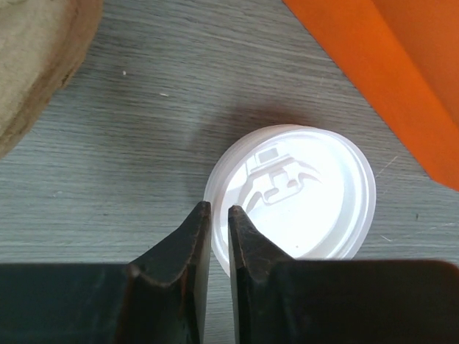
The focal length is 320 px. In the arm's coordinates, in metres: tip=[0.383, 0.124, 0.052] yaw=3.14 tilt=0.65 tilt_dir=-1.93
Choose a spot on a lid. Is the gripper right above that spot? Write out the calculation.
Lid: pixel (292, 173)
Where the gripper would land: (206, 193)
Offset right in the image ≈ 0.044 m
Offset up in the image ≈ 0.012 m
Image right, in the arm's axes = (cos(yaw), sin(yaw)) = (cos(3.14), sin(3.14)) = (-1.000, 0.002)
Image up, in the arm's axes = (-sin(yaw), cos(yaw)) = (-0.002, -1.000)
Move = offset right · image right + offset up · image up = 0.044 · (-1.000, 0.002) + 0.012 · (-0.002, -1.000) = (-0.044, -0.012) m
Target = tip + move = (0.383, 0.124) + (-0.044, -0.012) = (0.339, 0.112) m
Distance to move = √((-0.044)² + (-0.012)²) = 0.046 m
Lined up (within 0.02 m)? 0.046 ≥ 0.02, so no
